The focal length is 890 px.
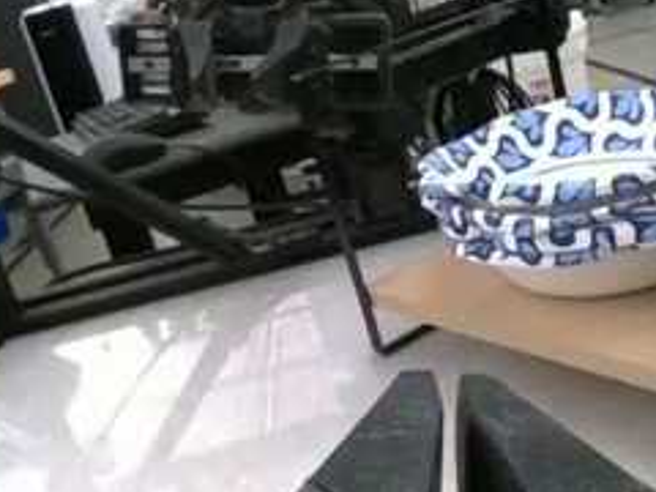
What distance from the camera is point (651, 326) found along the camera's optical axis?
40.9cm

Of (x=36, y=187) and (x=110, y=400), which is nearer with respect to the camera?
(x=110, y=400)

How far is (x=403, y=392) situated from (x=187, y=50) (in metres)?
0.54

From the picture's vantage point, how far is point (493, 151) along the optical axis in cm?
53.7

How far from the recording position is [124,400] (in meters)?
0.64

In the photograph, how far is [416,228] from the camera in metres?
0.81

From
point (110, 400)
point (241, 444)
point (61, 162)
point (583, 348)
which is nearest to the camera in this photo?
point (583, 348)

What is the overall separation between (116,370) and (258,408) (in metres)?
0.18

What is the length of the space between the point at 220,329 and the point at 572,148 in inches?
12.90

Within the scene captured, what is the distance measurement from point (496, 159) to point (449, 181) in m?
0.08

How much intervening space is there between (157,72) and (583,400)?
0.37 m

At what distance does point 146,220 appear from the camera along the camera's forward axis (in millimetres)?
814

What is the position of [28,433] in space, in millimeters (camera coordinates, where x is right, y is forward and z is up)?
(-214, 638, -134)

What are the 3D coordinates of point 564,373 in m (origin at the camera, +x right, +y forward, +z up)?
(0.131, 0.485, -0.071)

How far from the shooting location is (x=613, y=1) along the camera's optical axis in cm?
459.2

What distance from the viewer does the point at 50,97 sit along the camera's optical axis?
2.13 m

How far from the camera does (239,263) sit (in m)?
0.83

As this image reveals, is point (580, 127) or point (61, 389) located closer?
point (580, 127)

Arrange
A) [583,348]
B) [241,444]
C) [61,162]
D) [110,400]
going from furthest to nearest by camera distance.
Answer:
[61,162] → [110,400] → [241,444] → [583,348]

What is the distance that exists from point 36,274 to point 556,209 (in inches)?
27.50

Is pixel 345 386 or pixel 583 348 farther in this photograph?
pixel 345 386

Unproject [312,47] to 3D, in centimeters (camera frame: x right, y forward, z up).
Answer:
(-0.9, 59.2, 13.2)

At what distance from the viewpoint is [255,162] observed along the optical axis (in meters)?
1.21
